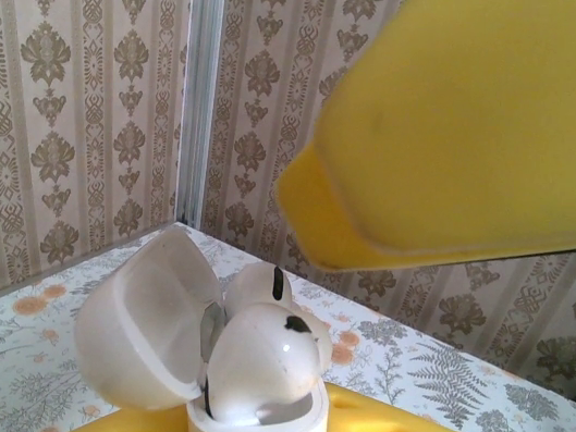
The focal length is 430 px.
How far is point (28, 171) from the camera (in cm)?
57.2
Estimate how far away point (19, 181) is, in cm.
56.5
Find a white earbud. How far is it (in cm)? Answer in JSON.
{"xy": [264, 365], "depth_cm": 5.7}
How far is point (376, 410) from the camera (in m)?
0.07
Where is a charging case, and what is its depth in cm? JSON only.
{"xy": [150, 323], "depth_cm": 6.1}
